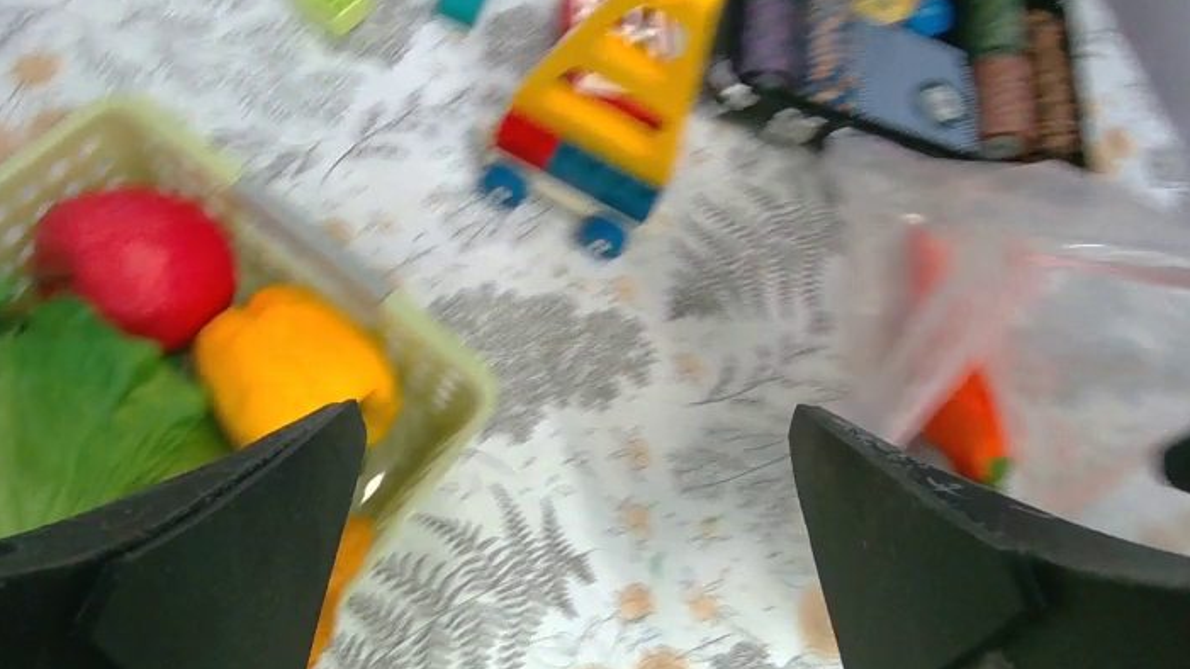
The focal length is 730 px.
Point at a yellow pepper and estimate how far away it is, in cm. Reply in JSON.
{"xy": [287, 359], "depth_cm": 29.9}
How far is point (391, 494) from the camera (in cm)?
35.4
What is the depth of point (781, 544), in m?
0.410
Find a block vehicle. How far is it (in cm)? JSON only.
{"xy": [583, 146], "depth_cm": 39.7}
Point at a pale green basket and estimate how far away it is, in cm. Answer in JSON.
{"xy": [123, 143], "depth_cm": 30.8}
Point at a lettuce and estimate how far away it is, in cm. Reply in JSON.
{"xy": [33, 415], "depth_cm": 25.0}
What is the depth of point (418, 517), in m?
0.360
